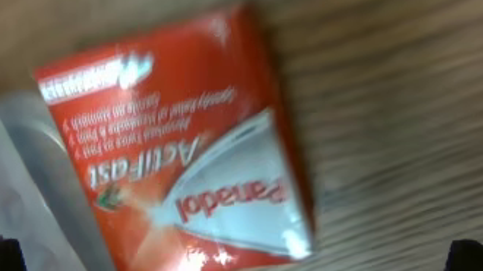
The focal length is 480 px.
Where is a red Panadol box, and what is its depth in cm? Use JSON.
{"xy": [164, 101], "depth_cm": 13.9}
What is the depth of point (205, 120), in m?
0.140
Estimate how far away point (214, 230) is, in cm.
15.0
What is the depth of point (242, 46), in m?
0.135
